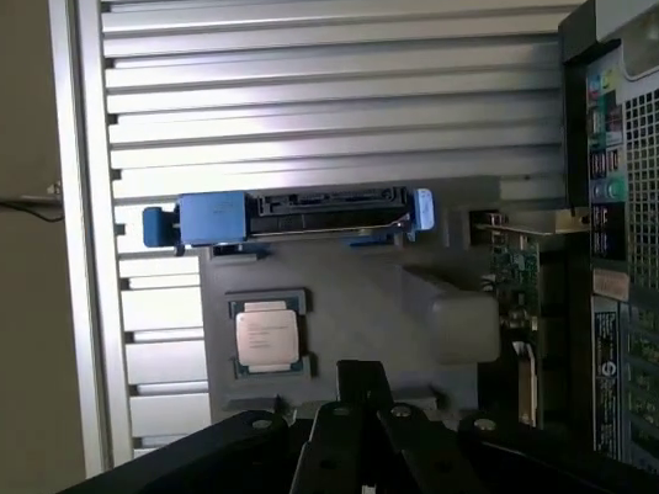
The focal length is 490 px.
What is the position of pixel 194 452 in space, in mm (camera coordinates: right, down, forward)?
(-25, 39, 91)

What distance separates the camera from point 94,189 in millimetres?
340

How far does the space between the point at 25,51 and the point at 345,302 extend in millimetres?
1176

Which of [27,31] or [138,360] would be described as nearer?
[138,360]

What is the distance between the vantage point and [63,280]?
113.8 centimetres

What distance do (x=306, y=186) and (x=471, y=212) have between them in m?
0.115

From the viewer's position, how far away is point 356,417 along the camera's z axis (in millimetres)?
108

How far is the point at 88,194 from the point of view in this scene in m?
0.344

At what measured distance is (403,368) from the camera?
0.345m

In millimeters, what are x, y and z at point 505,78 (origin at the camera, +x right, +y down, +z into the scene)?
(125, -120, 342)

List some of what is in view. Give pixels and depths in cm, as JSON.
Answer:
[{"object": "cpu", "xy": [266, 338], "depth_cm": 32.6}, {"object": "grey holder", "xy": [346, 288], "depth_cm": 34.1}]

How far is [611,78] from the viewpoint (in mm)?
295

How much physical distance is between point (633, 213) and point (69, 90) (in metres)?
0.374

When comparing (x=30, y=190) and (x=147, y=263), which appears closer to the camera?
(x=147, y=263)

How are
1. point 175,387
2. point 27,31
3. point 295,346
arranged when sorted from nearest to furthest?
point 295,346 → point 175,387 → point 27,31

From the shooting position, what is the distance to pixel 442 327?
0.679 feet

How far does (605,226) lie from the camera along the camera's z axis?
0.313m

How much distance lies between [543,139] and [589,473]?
0.993 ft
